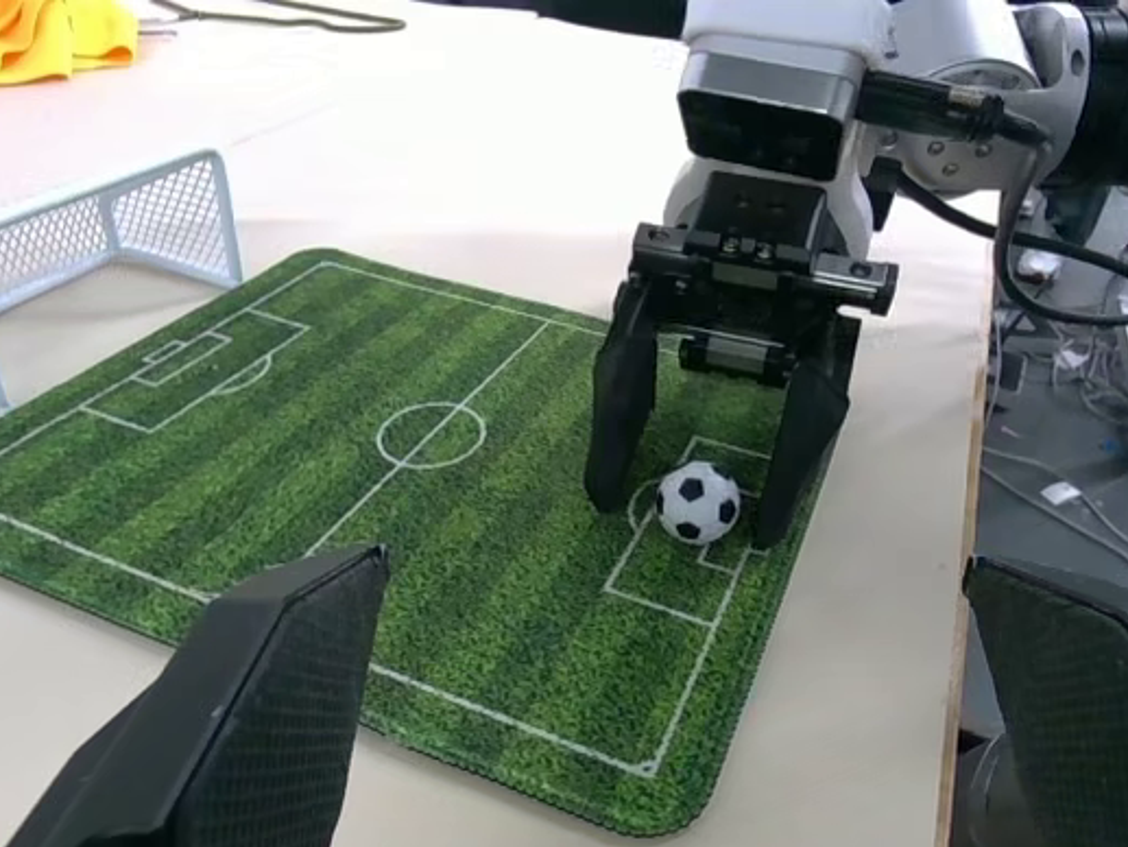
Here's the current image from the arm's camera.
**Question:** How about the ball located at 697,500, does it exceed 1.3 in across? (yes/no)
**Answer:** No

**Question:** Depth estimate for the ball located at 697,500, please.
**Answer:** It's about 9.0 in away.

